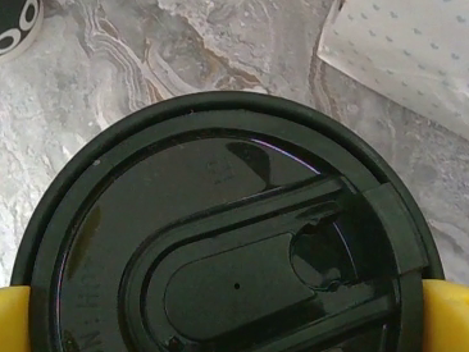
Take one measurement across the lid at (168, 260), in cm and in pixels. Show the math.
Actual span ≈ 8.2 cm
Endpoints: (17, 260), (438, 260)
Apparent span = 438 − 17 = 421 px
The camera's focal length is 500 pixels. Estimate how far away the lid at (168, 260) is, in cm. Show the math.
Distance = focal length × actual span ÷ apparent span = 500 × 8.2 ÷ 421 = 9.7 cm
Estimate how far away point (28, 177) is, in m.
0.266
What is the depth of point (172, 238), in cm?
9.5
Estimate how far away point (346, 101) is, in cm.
27.3
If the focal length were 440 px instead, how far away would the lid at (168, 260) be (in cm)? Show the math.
Distance = focal length × actual span ÷ apparent span = 440 × 8.2 ÷ 421 = 8.6 cm
